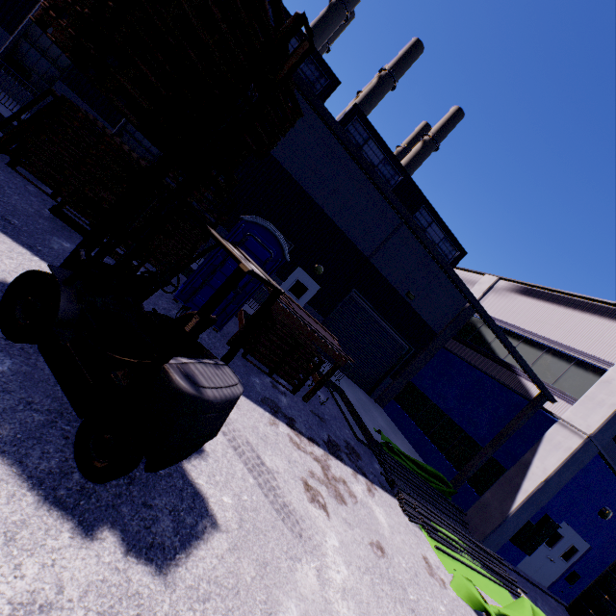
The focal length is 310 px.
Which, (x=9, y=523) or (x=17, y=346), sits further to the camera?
(x=17, y=346)

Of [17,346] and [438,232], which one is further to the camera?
[438,232]

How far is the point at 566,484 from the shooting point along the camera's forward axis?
10.8 meters

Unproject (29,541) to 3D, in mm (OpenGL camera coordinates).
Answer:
(-1832, -1535, -2025)

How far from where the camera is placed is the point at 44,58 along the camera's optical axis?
10.1 m

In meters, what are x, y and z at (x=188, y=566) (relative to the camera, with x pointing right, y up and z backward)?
(-1.04, -2.23, -2.66)

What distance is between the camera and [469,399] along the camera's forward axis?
45.9 feet

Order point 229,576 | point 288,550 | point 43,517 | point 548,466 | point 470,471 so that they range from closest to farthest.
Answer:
point 43,517, point 229,576, point 288,550, point 548,466, point 470,471

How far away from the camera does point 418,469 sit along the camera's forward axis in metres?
10.8

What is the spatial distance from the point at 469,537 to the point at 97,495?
10386 millimetres

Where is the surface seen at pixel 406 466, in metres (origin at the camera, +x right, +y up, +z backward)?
(3.22, -5.16, -10.05)

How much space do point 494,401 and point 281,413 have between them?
10.7 metres

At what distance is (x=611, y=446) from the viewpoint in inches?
423

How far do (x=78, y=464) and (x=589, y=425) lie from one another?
541 inches

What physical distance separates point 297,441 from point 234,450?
218 cm

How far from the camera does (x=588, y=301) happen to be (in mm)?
12969

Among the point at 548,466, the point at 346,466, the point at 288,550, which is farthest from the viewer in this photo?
the point at 548,466

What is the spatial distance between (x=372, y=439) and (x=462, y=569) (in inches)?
143

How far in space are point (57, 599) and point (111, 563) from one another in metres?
0.38

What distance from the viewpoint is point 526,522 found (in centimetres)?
1046

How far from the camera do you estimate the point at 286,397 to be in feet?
26.3

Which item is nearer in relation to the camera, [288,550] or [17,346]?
[17,346]

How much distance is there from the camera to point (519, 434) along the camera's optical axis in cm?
1164
